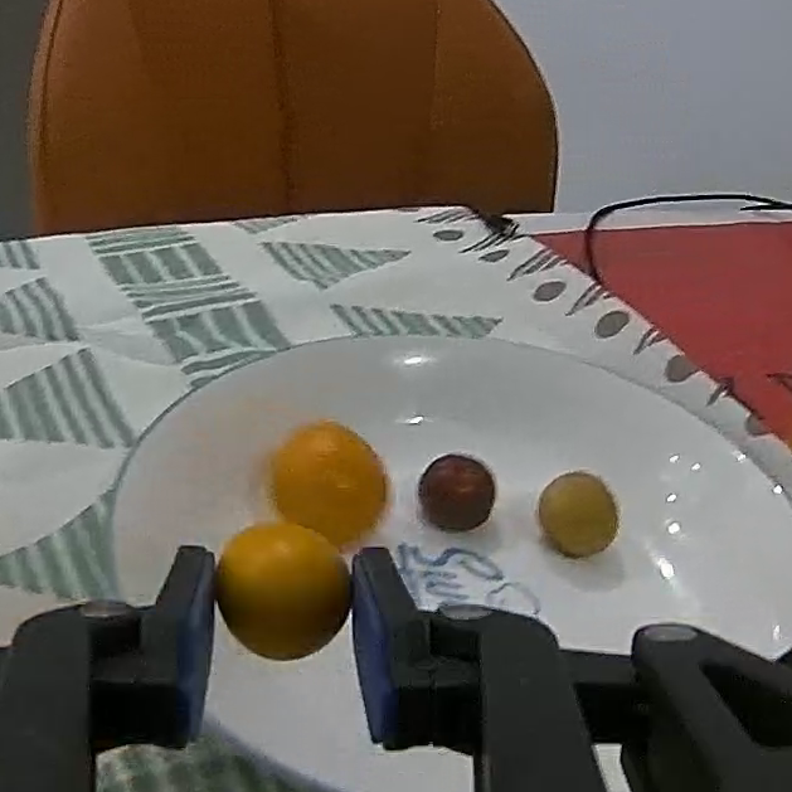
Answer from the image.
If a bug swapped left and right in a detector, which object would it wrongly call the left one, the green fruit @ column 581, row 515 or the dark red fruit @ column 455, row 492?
the green fruit
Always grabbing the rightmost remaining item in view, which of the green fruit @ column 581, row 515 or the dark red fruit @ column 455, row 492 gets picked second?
the dark red fruit
